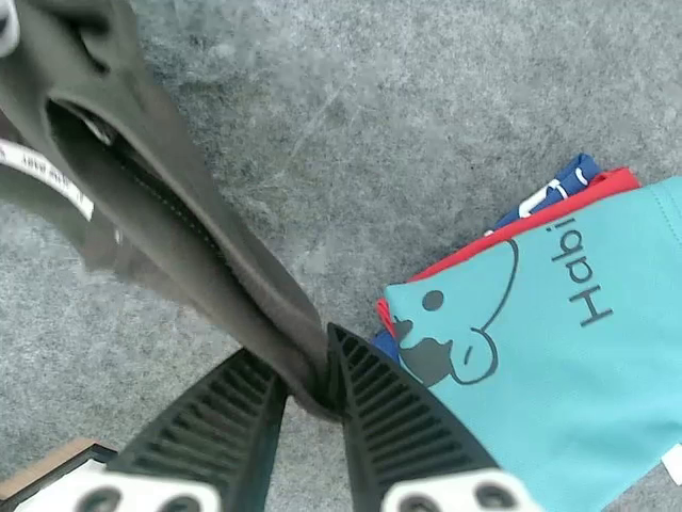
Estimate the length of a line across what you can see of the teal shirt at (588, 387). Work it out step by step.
True span ≈ 12.9 cm
Opposite edges: (526, 232), (628, 485)
Span in pixels = √((628 − 526)² + (485 − 232)²) = 273 px
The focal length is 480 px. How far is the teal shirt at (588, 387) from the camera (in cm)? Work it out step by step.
Distance from the camera = focal length × true span / span in pixels = 480 × 12.9 / 273 = 22.7 cm
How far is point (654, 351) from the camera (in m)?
0.240
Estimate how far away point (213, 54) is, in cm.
24.1
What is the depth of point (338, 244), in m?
0.268
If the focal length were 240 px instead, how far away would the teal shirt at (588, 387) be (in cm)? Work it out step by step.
Distance from the camera = focal length × true span / span in pixels = 240 × 12.9 / 273 = 11.3 cm
